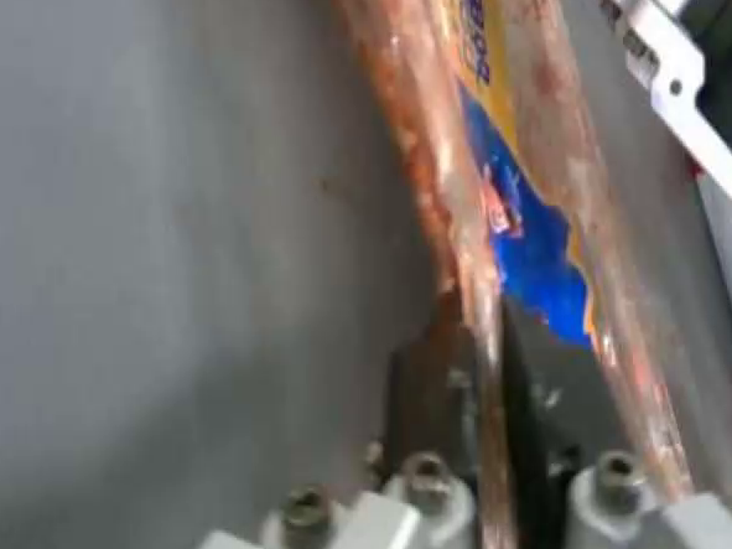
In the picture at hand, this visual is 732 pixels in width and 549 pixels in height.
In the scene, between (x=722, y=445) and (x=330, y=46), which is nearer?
(x=330, y=46)

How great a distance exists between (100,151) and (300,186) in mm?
45

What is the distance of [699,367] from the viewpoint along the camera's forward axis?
0.272 meters

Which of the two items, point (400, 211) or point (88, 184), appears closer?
point (88, 184)

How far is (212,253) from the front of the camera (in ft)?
0.406

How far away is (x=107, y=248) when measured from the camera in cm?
11.0

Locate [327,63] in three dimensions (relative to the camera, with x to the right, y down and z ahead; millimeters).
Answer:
(-10, -42, 167)

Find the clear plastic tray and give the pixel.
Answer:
[505,164]

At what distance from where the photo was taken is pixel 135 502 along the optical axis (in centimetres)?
9.9

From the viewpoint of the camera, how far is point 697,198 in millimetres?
362

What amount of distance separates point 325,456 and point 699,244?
0.291m

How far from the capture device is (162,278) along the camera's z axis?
115 millimetres

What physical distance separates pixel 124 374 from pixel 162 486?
1.5 cm

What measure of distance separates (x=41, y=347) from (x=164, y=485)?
0.025 meters

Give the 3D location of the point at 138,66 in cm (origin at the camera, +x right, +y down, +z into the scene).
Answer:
(-4.4, -3.0, 12.6)

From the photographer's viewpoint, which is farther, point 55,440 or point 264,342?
point 264,342

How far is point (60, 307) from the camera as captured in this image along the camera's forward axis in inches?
3.99

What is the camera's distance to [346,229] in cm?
15.2
